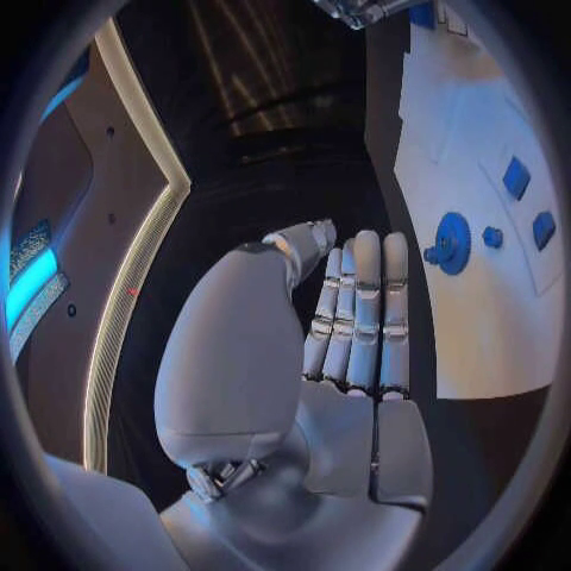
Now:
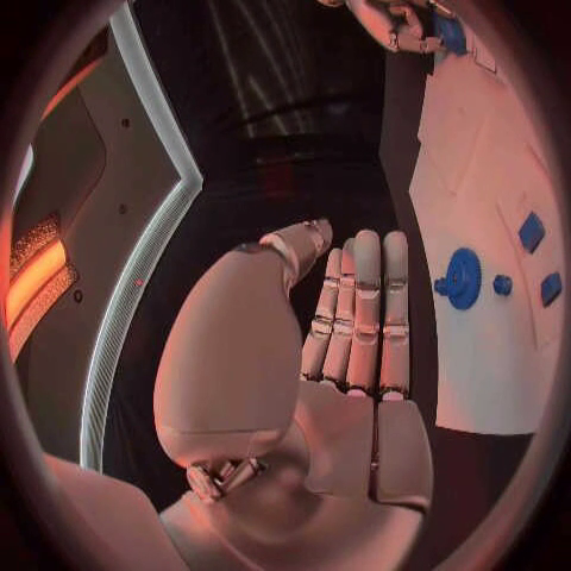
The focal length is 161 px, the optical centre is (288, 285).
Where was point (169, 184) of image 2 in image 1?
[157, 190]
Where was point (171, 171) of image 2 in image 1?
[159, 176]
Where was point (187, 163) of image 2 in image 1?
[174, 167]
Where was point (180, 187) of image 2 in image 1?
[168, 191]
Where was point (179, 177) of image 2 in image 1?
[166, 182]
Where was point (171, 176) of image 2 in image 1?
[159, 181]
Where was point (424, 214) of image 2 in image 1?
[409, 189]
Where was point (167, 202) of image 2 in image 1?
[156, 208]
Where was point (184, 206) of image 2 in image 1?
[174, 210]
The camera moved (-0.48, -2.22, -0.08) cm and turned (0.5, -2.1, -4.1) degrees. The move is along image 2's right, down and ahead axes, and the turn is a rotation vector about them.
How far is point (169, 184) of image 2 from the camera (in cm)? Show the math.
Same point in image 1: (157, 190)
Lens distortion: too large to triangulate
Depth ~ 102.3 cm
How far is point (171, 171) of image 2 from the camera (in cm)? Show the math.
Same point in image 1: (159, 176)
Lens distortion: too large to triangulate
Depth ~ 103.4 cm
